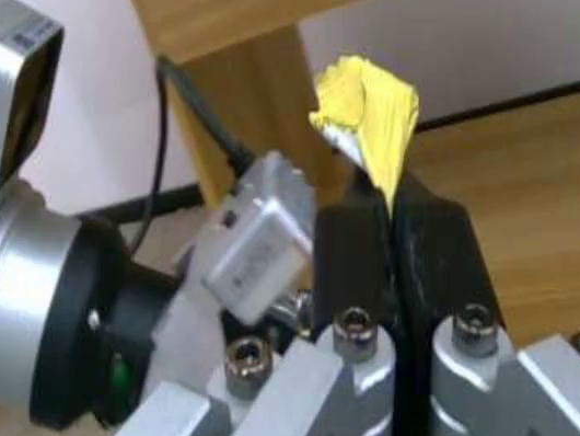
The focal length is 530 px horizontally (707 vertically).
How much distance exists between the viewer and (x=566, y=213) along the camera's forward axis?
0.648 meters

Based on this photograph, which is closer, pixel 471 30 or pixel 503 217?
pixel 503 217

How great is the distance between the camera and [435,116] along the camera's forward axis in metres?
1.030

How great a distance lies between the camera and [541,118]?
0.815m

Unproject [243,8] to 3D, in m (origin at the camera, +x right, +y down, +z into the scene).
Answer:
(-0.044, -0.158, 0.535)

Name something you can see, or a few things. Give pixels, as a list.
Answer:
- yellow scrap (371, 116)

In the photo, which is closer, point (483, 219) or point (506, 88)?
point (483, 219)

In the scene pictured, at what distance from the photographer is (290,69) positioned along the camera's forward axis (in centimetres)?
85.2

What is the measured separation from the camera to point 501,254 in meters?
0.649

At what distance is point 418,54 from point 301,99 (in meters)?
0.263

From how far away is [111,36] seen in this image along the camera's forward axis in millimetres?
1147

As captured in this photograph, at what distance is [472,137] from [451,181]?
3.88 inches

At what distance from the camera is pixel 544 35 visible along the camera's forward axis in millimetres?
906

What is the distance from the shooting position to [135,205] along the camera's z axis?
4.383 ft

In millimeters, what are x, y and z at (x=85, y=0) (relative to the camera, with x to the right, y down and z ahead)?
(-417, -338, 1129)

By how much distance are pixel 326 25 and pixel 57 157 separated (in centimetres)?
72.7

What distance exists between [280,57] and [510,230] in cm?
39.0

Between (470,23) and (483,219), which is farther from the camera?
(470,23)
